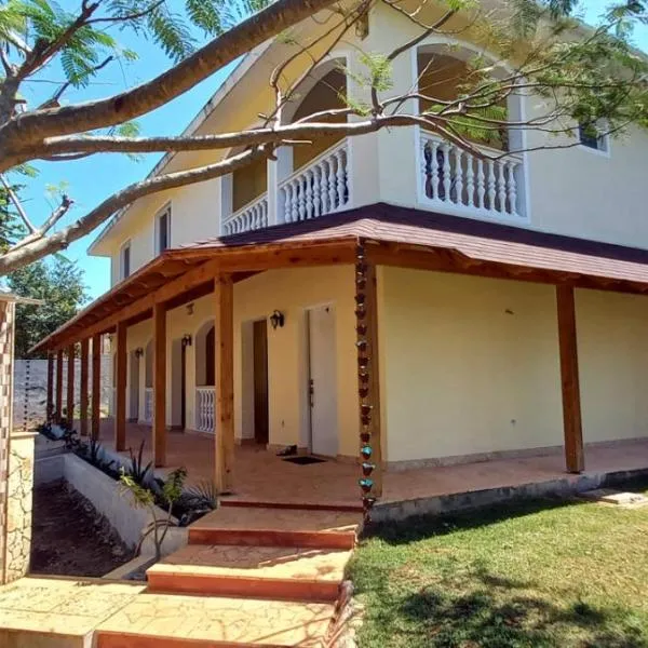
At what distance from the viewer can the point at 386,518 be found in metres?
5.79

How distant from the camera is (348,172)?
346 inches

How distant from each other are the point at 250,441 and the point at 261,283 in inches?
137

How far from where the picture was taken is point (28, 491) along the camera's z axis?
5.53 m

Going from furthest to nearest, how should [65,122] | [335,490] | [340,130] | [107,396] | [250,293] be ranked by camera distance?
1. [107,396]
2. [250,293]
3. [335,490]
4. [340,130]
5. [65,122]

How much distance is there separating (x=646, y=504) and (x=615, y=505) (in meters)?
0.38

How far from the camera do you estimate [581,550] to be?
5.05 meters

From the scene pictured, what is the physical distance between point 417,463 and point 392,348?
5.77 feet

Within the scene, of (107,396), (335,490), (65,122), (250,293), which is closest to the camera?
(65,122)

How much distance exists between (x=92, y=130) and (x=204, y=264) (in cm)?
367

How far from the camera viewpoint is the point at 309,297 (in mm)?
9727

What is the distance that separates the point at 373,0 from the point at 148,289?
5.33m

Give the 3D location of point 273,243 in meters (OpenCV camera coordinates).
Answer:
(-0.56, -0.89, 5.94)

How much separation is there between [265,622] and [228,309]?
367 cm

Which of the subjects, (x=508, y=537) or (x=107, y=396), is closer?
(x=508, y=537)

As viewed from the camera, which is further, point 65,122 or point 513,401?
point 513,401

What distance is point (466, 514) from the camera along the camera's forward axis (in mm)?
6141

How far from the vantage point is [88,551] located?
775 centimetres

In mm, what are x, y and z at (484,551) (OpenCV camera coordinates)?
(1497, 2122, 5000)

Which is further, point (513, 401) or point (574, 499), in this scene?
point (513, 401)

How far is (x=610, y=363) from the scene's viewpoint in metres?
10.5

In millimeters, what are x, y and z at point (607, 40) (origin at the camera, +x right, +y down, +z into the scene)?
(3318, -3318, 6270)

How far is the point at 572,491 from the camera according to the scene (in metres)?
7.27
